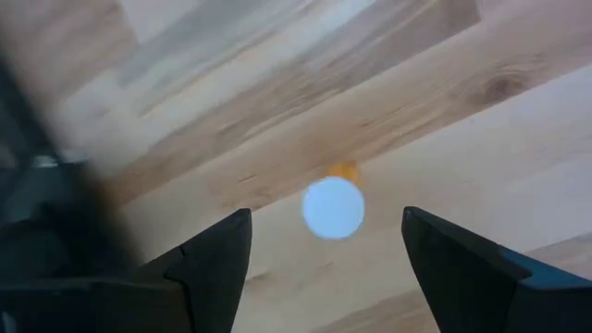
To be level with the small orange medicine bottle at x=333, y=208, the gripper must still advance 1.8 centimetres.
